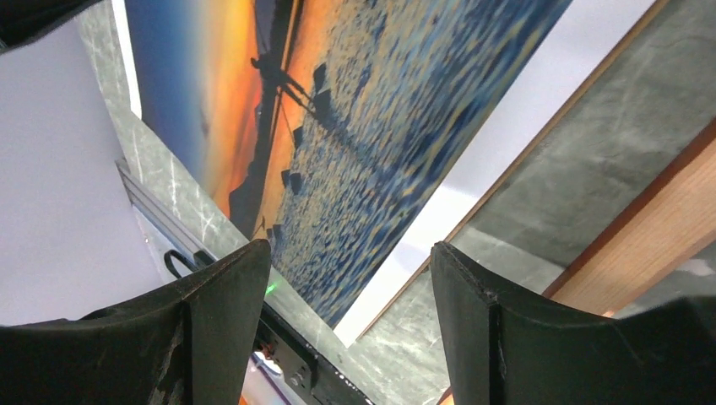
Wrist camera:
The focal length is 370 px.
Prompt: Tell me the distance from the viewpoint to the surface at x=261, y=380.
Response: About 497 millimetres.

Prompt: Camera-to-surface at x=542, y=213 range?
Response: I'd estimate 135 millimetres.

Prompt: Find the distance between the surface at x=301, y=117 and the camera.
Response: Roughly 197 millimetres from the viewpoint.

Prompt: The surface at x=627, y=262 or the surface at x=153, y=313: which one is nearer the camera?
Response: The surface at x=153, y=313, I think.

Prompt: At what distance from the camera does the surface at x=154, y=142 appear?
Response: Close to 376 millimetres.

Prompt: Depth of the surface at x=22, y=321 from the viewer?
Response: The surface at x=22, y=321 sits about 510 millimetres away.

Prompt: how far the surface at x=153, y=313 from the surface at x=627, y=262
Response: 140 millimetres or so.

